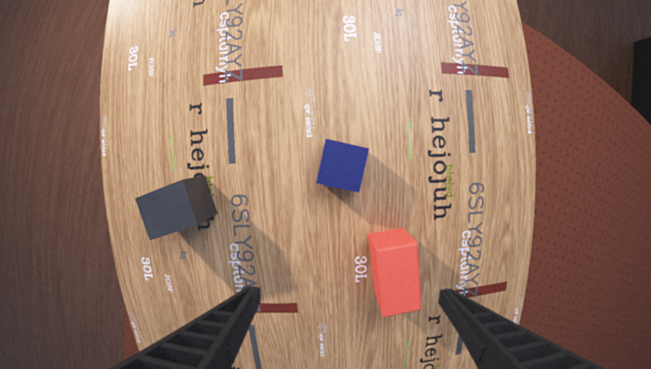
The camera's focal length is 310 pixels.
* **the block at (342, 165) depth:** 20.8 centimeters
* **the block at (342, 165) → the spot at pixel (423, 213) length:** 7.9 centimeters
* **the spot at pixel (237, 227) depth from viewpoint:** 23.7 centimeters
* **the spot at pixel (120, 27) distance from lens:** 22.0 centimeters
* **depth of the spot at pixel (423, 213):** 23.5 centimeters
